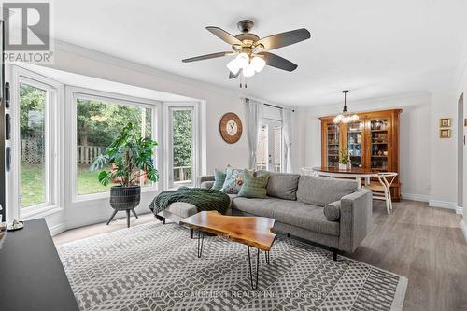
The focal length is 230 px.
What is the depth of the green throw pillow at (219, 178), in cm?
410.2
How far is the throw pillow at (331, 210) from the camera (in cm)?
247.7
